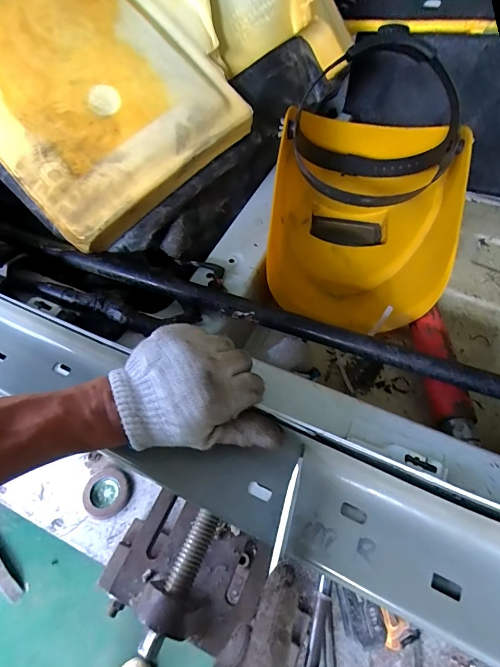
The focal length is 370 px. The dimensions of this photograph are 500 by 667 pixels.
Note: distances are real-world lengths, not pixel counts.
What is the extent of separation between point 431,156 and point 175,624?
632mm

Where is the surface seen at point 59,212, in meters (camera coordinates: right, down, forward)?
(-0.217, -0.138, 0.417)

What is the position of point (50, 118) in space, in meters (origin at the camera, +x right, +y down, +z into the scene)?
(-0.227, -0.244, 0.415)

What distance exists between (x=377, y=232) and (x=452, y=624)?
0.491 meters

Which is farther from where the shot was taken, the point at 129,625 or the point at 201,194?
the point at 129,625

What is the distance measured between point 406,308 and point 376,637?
0.484 metres

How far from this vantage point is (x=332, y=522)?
11.20 inches

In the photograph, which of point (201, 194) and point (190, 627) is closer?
point (190, 627)

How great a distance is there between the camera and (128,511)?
71.6 cm

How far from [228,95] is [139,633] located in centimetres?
132.3

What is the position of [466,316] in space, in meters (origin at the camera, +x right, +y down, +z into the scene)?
(0.307, -0.024, 0.517)

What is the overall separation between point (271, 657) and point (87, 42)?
22.76 inches

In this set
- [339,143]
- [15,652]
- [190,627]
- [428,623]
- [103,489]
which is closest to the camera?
[428,623]

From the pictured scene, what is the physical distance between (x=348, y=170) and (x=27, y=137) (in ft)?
1.380

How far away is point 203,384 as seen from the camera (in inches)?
10.64

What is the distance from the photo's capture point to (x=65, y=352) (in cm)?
37.3

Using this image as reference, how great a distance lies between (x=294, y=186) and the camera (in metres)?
0.518

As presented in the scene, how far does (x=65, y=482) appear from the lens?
0.758 meters

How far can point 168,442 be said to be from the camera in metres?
0.291

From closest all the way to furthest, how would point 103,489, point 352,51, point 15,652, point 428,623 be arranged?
1. point 428,623
2. point 352,51
3. point 103,489
4. point 15,652

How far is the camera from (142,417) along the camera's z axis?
281 millimetres

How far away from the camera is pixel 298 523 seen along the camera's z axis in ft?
0.936

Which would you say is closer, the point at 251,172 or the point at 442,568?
the point at 442,568
